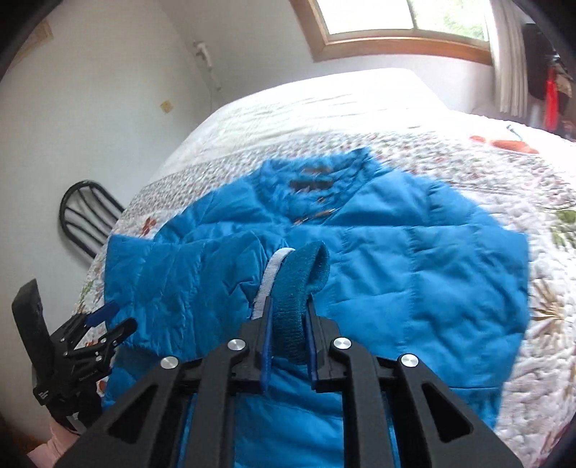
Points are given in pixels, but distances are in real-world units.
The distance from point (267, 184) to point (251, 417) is 28.9 cm.
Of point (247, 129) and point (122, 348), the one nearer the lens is point (122, 348).
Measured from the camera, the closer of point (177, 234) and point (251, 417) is point (251, 417).
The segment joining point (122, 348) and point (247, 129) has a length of 62.1 cm.
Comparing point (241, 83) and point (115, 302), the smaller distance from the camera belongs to point (115, 302).
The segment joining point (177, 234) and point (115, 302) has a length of 15.4 cm.
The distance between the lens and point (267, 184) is 31.5 cm.
